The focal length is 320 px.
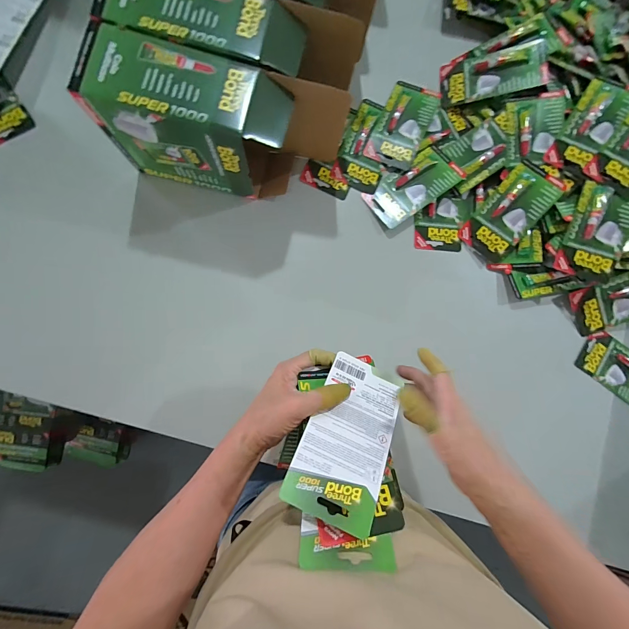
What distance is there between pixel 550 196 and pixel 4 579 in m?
1.867

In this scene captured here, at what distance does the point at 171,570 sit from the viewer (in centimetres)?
28.9

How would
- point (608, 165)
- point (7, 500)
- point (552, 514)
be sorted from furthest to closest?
1. point (7, 500)
2. point (608, 165)
3. point (552, 514)

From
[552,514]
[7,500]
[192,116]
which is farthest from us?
[7,500]

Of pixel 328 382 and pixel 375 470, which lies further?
pixel 328 382

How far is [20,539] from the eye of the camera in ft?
3.615

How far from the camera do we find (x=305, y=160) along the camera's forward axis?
21.73 inches

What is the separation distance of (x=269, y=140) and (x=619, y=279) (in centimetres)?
60.7

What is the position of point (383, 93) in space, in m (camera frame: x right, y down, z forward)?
(0.123, -0.396, 0.569)

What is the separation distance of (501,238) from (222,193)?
474 mm

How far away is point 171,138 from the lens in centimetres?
39.6

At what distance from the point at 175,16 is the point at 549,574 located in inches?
26.65

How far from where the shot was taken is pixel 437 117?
57.5 cm

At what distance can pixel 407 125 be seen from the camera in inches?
21.93

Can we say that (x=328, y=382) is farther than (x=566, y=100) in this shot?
No

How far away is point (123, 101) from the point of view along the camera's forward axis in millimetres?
352

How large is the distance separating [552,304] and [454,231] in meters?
0.214

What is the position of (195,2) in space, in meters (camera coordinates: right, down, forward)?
(-0.139, -0.365, 0.372)

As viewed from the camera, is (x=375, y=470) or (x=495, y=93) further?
(x=495, y=93)

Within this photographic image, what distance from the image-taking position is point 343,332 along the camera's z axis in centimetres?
58.4

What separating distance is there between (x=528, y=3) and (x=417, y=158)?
0.373 metres

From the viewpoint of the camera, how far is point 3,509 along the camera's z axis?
1.080 metres

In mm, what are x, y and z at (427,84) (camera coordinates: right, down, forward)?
(205, -419, 578)
